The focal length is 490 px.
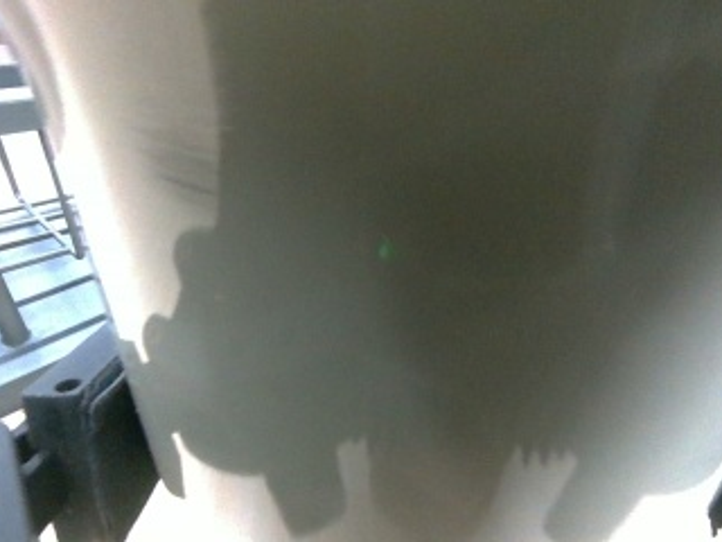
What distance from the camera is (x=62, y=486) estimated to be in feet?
0.21

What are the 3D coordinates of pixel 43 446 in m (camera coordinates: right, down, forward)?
(-0.042, 0.023, 0.064)

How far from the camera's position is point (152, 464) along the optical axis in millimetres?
76

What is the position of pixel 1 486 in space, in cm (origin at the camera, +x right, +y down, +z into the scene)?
(-4.0, 2.4, 5.5)

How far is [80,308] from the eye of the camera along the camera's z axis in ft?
0.64

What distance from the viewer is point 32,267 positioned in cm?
21.0

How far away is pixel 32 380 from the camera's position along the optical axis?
0.17 metres

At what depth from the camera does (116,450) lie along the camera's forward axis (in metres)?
0.07

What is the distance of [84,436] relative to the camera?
0.06 meters

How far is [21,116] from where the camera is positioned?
0.14 metres

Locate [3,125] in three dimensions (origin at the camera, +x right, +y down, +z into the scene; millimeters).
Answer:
(-103, -42, 140)

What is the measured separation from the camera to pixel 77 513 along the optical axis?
0.07 meters
